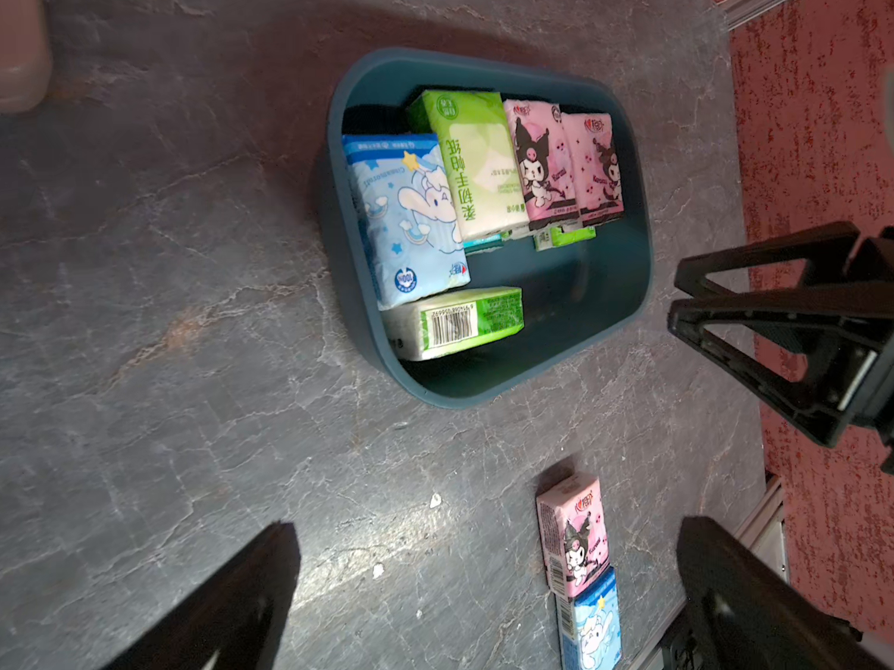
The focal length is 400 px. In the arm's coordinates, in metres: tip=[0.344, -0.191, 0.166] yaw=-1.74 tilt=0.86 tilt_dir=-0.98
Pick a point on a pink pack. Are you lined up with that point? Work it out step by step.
Pink pack: at (575, 533)
Spot straight below the gripper: (303, 434)
Gap right in the picture: about 0.190 m
Gap up in the picture: about -0.091 m
Picture right, in the arm's axes = (cos(yaw), sin(yaw)) = (cos(-1.74), sin(-1.74)) = (-0.168, -0.986)
Picture up, in the arm's axes = (-sin(yaw), cos(yaw)) = (0.986, -0.168)
Move = gap right * picture right + gap up * picture up = 0.190 * (-0.168, -0.986) + (-0.091) * (0.986, -0.168) = (-0.122, -0.172) m
Target = tip + move = (0.344, -0.191) + (-0.122, -0.172) = (0.222, -0.363) m
Distance to move = sqrt((-0.122)^2 + (-0.172)^2) = 0.211 m
Lined up (within 0.02 m)? 0.211 >= 0.02, so no
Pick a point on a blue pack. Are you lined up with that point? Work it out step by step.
Blue pack: at (594, 631)
Spot straight below the gripper: (303, 434)
Gap right in the picture: about 0.213 m
Gap up in the picture: about -0.167 m
Picture right, in the arm's axes = (cos(yaw), sin(yaw)) = (cos(-1.74), sin(-1.74)) = (-0.168, -0.986)
Picture up, in the arm's axes = (-sin(yaw), cos(yaw)) = (0.986, -0.168)
Move = gap right * picture right + gap up * picture up = 0.213 * (-0.168, -0.986) + (-0.167) * (0.986, -0.168) = (-0.200, -0.182) m
Target = tip + move = (0.344, -0.191) + (-0.200, -0.182) = (0.144, -0.373) m
Distance to move = sqrt((-0.200)^2 + (-0.182)^2) = 0.270 m
Lined up (within 0.02 m)? 0.270 >= 0.02, so no
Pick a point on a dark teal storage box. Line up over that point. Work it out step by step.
Dark teal storage box: at (546, 343)
Spot straight below the gripper: (303, 434)
Gap right in the picture: about 0.138 m
Gap up in the picture: about 0.045 m
Picture right, in the arm's axes = (cos(yaw), sin(yaw)) = (cos(-1.74), sin(-1.74)) = (-0.168, -0.986)
Picture up, in the arm's axes = (-sin(yaw), cos(yaw)) = (0.986, -0.168)
Move = gap right * picture right + gap up * picture up = 0.138 * (-0.168, -0.986) + 0.045 * (0.986, -0.168) = (0.021, -0.144) m
Target = tip + move = (0.344, -0.191) + (0.021, -0.144) = (0.365, -0.335) m
Distance to move = sqrt(0.021^2 + (-0.144)^2) = 0.146 m
Already lined up (within 0.02 m)? 0.146 >= 0.02, so no
